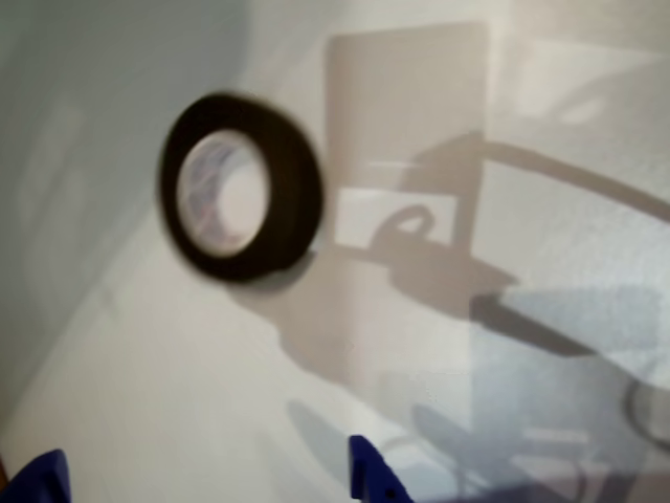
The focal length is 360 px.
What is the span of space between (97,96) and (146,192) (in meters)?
0.051

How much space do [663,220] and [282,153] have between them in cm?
10.7

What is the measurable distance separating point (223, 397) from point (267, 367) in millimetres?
34

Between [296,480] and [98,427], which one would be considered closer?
[296,480]

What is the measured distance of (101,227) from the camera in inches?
7.36

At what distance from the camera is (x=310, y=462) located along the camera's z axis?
155mm

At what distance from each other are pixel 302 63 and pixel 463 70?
51 millimetres

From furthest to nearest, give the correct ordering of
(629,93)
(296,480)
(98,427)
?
(98,427)
(296,480)
(629,93)

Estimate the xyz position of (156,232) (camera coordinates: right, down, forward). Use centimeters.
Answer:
(-8.1, -1.1, 16.8)

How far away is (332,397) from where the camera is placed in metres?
0.144

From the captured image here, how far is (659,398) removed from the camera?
0.092m

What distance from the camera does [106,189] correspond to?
0.586 feet

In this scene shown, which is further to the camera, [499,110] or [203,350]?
[203,350]

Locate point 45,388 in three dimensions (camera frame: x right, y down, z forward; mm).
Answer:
(-214, 98, 269)

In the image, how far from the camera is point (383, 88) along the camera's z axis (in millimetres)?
107

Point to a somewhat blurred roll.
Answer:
[238, 188]

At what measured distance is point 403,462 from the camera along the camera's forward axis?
136 millimetres

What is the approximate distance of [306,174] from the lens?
4.93 inches
